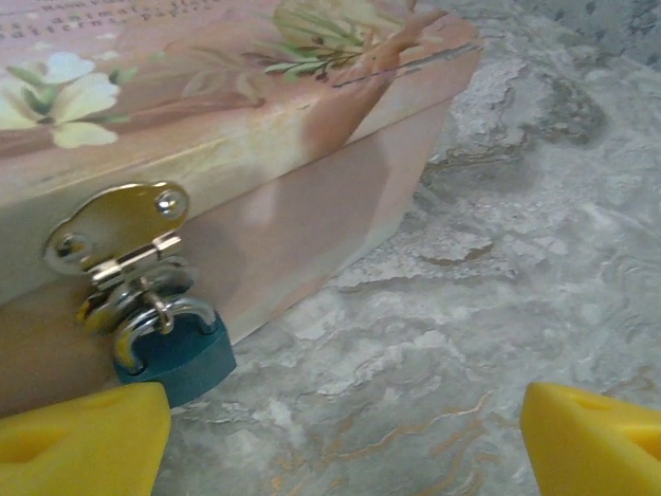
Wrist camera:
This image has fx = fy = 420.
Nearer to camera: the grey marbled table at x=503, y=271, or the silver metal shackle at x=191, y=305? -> silver metal shackle
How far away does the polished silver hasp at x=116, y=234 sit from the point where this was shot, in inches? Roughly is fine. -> 3
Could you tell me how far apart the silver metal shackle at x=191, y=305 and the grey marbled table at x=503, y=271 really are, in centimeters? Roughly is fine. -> 14
